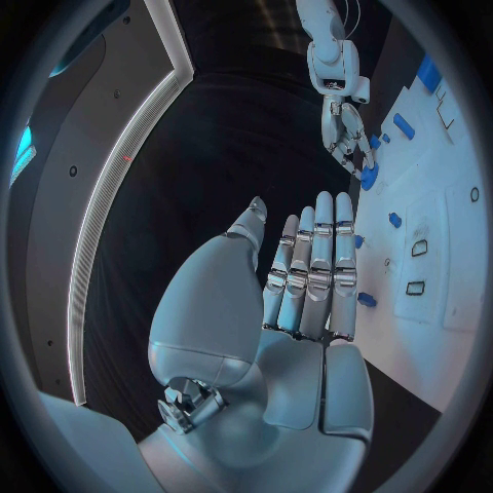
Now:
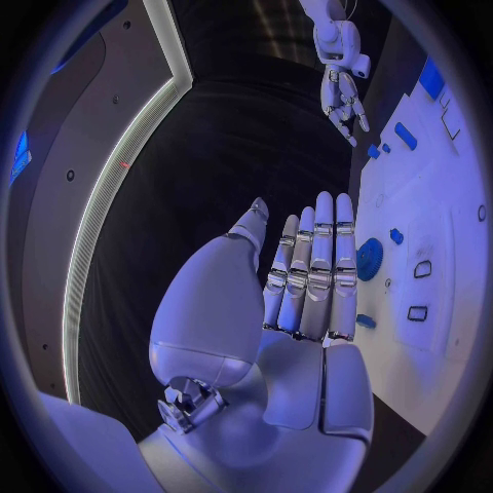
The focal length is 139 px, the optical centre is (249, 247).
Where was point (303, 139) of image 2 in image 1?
[305, 130]
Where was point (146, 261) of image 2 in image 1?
[150, 252]
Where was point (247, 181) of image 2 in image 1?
[249, 171]
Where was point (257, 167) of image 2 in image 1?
[259, 158]
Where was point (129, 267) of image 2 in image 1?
[133, 259]
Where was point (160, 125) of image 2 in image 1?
[162, 118]
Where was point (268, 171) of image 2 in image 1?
[270, 161]
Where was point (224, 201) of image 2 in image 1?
[227, 191]
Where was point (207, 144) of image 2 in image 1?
[210, 135]
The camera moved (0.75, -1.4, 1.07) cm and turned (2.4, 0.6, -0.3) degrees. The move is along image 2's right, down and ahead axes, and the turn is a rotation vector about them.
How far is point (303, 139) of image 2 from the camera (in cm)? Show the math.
Match in image 1: (305, 130)
Lens distortion: too large to triangulate
Estimated depth: about 72.1 cm
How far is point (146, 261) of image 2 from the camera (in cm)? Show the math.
Match in image 1: (150, 252)
Lens distortion: too large to triangulate
Estimated depth: about 64.4 cm
